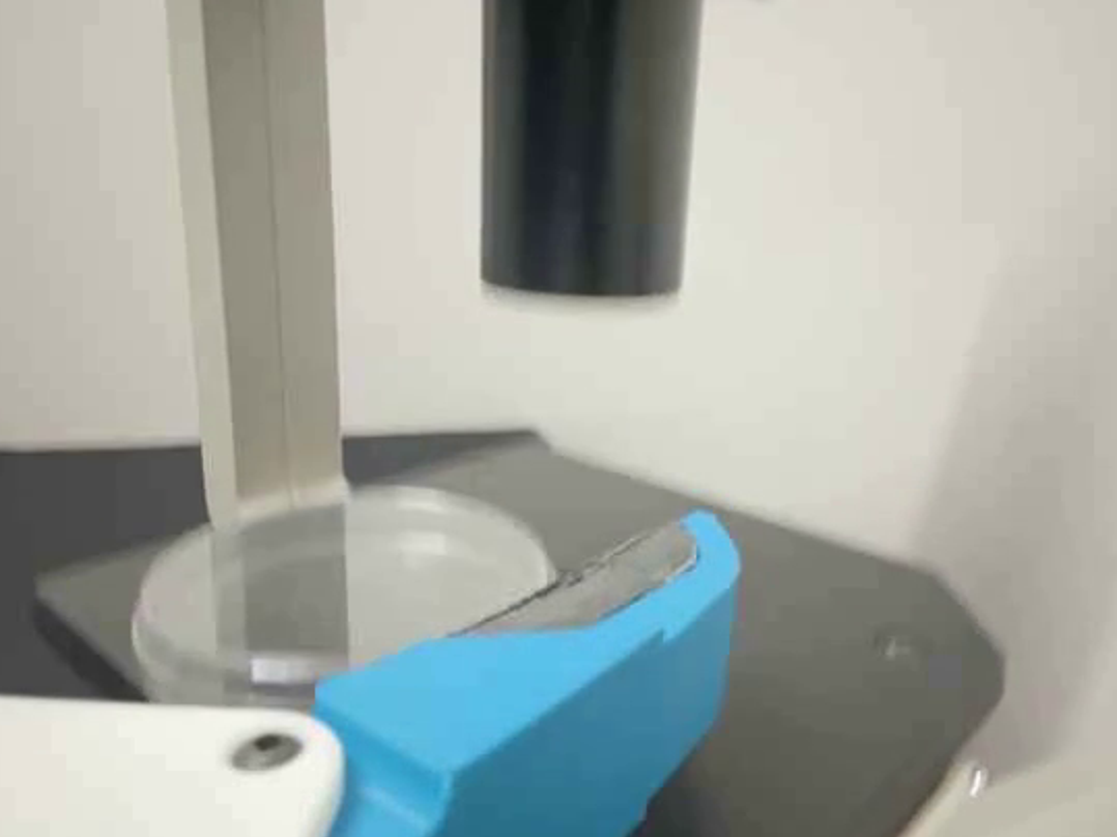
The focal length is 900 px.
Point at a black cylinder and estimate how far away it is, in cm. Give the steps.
Position in the image: (593, 7)
Endpoints: (483, 110), (693, 110)
Size in the image = 693 - 483 = 210 px
Physical size ~ 4.1 cm
Depth = focal length * physical size / size in the image = 900 * 4.1 / 210 = 17.6 cm
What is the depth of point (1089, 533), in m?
0.30
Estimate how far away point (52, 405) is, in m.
0.74
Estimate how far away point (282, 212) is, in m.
0.26
